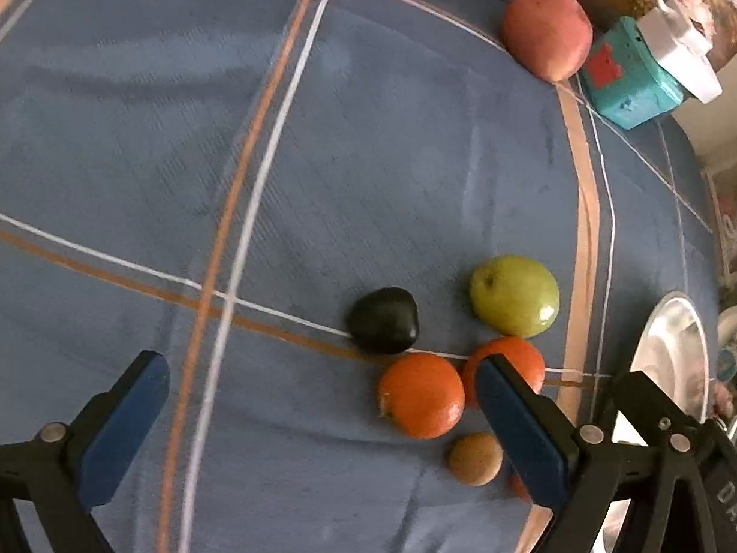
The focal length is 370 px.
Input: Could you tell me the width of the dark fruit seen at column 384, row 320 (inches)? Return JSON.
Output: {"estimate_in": 1}
